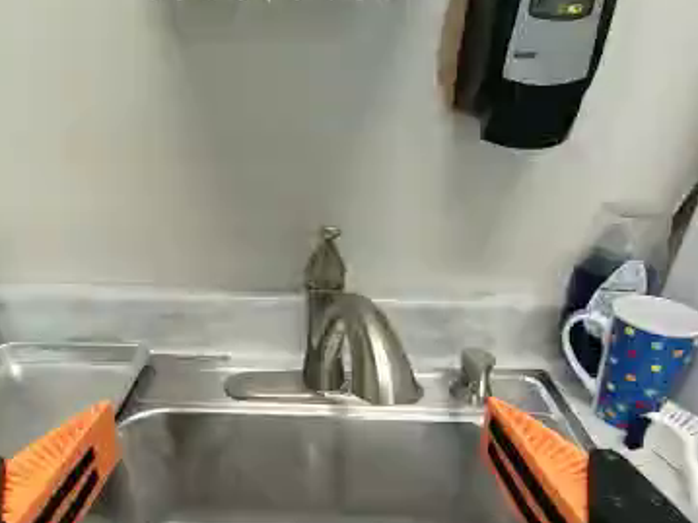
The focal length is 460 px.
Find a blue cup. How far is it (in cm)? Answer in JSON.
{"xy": [656, 335], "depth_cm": 48.0}
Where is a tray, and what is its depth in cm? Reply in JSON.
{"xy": [20, 389], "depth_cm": 62.7}
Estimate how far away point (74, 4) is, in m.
0.507
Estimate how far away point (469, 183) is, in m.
0.587
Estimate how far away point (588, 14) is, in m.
0.408
